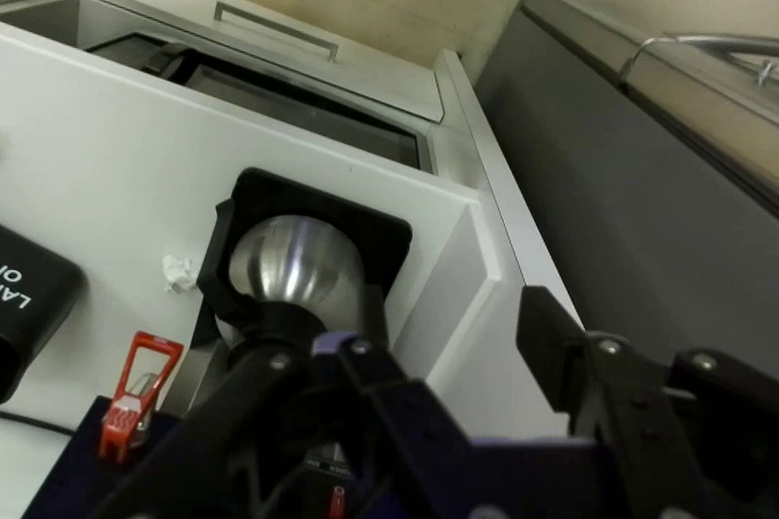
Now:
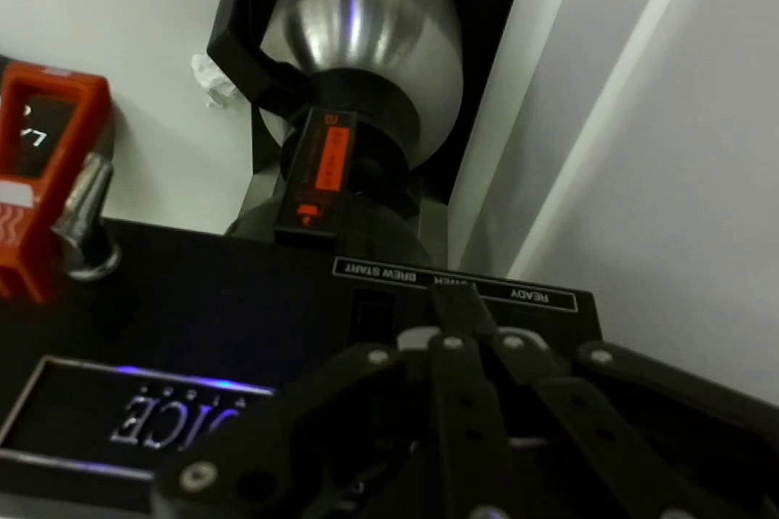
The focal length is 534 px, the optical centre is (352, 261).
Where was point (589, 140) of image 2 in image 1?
[437, 372]
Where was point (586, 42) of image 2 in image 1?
[440, 307]
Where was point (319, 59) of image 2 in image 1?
[267, 293]
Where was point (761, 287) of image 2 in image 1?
hidden
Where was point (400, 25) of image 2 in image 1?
[323, 276]
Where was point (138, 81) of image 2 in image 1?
[113, 264]
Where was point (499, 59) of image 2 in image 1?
[387, 297]
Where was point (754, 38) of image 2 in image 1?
[511, 345]
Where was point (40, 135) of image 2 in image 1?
[26, 299]
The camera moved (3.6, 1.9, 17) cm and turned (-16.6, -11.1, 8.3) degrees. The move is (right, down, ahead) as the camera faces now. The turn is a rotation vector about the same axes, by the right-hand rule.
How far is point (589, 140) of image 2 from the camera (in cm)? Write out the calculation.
Match in image 1: (437, 372)
Lens distortion: small
With the camera's turn undone = (437, 372) rotated by (16.6, 11.1, -8.3) degrees = (551, 196)
Disparity in y = 196 - 140 = 56 px
Pixels from centre = 196 - 261 = -65 px
Depth = (focal length * move down - pixels from centre * move ahead) / disparity = (534 * 1.9 - (-65) * 17) / 56 = (1014.6 - (-1105)) / 56 = 2119.6 / 56 = 37.9 cm
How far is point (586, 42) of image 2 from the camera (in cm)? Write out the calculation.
Match in image 1: (440, 307)
Lens distortion: small
With the camera's turn undone = (440, 307) rotated by (16.6, 11.1, -8.3) degrees = (549, 127)
Disparity in y = 127 - 42 = 85 px
Pixels from centre = 127 - 261 = -134 px
Depth = (focal length * move down - pixels from centre * move ahead) / disparity = (534 * 1.9 - (-134) * 17) / 85 = (1014.6 - (-2278)) / 85 = 3292.6 / 85 = 38.7 cm
